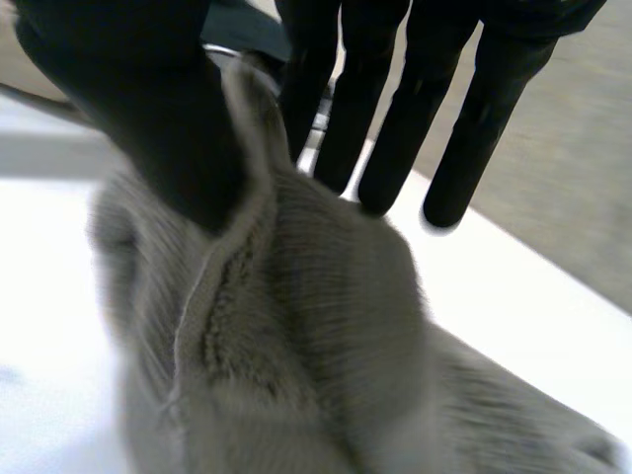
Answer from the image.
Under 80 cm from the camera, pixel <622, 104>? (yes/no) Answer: Yes
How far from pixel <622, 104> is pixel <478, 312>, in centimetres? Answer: Roughly 39.0 cm.
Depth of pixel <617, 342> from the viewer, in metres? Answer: Close to 0.445 m.
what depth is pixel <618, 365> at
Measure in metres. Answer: It's roughly 0.399 m from the lens.
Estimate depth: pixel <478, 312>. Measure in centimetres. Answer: I'd say 38.3 cm.
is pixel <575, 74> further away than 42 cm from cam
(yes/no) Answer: Yes
